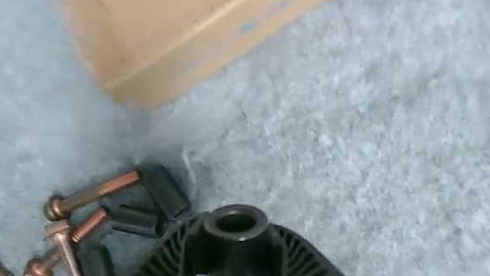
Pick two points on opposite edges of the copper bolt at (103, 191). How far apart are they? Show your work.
Actual size: about 7.2 cm
Opposite edges: (43, 211), (138, 181)
Apparent size = sqrt((138 - 43)^2 + (211 - 181)^2) = 100 px
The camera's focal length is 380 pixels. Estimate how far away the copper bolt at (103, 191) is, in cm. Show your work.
Distance = focal length * actual size / apparent size = 380 * 7.2 / 100 = 27.4 cm
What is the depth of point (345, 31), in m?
0.237
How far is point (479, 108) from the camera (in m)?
0.212
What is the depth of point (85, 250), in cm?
26.8
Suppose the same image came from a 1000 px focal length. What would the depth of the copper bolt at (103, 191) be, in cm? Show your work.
Distance = focal length * actual size / apparent size = 1000 * 7.2 / 100 = 72.0 cm
